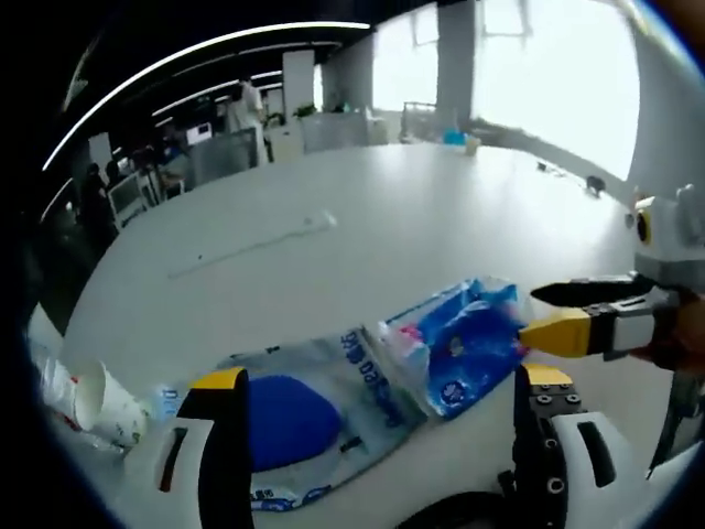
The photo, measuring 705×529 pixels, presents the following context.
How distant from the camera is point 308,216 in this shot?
39.1cm

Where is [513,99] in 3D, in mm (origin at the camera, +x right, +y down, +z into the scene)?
(1321, -1619, 1477)

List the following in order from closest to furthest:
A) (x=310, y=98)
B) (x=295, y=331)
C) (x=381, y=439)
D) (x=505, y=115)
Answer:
(x=381, y=439) < (x=295, y=331) < (x=505, y=115) < (x=310, y=98)

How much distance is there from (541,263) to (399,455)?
315 millimetres

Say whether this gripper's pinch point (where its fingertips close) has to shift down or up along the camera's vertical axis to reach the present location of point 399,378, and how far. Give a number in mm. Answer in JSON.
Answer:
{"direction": "down", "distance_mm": 27}

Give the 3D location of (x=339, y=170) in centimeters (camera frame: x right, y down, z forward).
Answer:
(-9.9, -28.4, 61.8)

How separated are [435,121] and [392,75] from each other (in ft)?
7.879

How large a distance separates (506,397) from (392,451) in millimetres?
102

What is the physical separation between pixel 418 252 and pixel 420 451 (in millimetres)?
234

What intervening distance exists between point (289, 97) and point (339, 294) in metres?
5.478

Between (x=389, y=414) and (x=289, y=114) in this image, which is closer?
(x=389, y=414)

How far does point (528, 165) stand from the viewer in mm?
856

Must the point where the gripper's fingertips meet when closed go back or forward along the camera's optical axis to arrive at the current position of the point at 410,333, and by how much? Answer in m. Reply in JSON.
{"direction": "forward", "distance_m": 0.078}

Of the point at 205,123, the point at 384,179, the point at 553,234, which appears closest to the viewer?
the point at 553,234

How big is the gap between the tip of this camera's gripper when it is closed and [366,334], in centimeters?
6.3

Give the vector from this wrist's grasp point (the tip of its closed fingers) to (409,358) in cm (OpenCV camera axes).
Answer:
(2.7, 1.1, 3.1)

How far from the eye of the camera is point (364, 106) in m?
3.749

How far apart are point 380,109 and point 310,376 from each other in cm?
437.3

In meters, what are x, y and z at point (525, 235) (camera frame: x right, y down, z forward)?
(0.265, -0.062, 0.346)

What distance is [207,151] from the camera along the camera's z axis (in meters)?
0.951

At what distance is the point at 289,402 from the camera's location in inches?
5.71

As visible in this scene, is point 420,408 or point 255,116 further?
point 255,116

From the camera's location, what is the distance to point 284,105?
387.8 cm

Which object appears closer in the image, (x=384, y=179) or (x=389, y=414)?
(x=389, y=414)

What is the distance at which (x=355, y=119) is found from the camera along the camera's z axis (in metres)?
1.285

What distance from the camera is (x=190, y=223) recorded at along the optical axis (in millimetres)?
416

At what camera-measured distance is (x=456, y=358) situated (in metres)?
0.175
